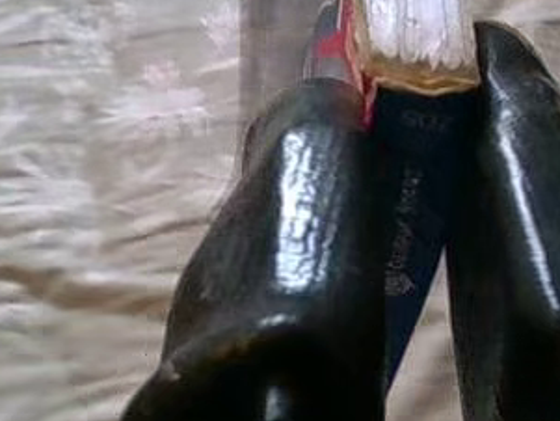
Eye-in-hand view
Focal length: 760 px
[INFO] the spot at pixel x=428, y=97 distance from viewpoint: 7.5 centimeters
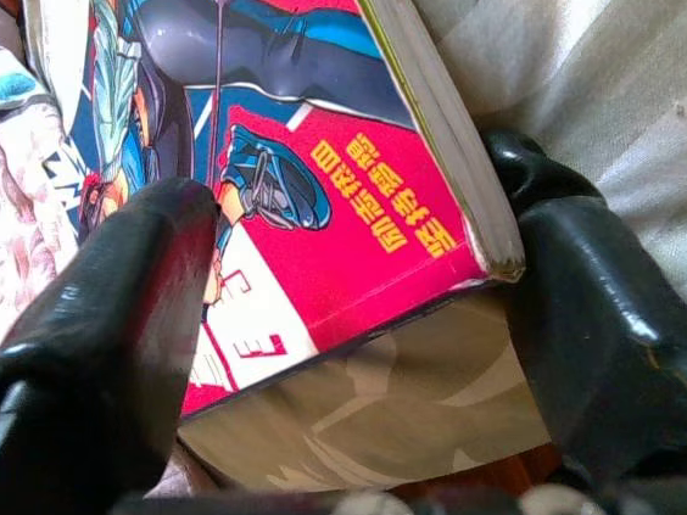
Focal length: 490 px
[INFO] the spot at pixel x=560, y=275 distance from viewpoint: 6.7 centimeters
